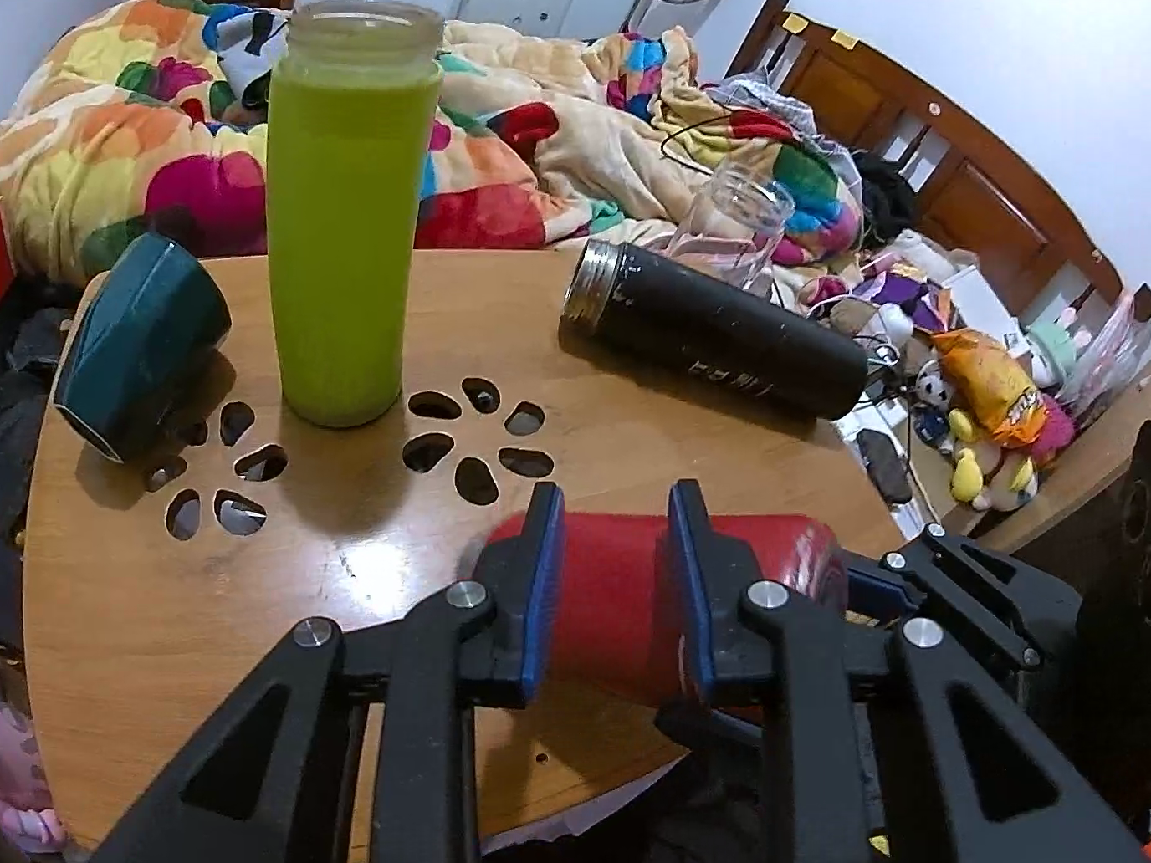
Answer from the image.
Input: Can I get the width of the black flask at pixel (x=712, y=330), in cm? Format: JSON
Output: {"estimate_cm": 6.5}
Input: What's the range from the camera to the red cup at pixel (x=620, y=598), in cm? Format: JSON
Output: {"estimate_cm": 12.4}
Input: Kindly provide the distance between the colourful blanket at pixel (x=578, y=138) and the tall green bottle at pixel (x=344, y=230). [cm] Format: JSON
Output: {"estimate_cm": 54.4}
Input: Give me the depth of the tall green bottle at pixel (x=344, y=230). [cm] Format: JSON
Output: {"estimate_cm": 15.5}
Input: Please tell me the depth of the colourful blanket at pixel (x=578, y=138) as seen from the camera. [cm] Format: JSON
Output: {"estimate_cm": 63.4}
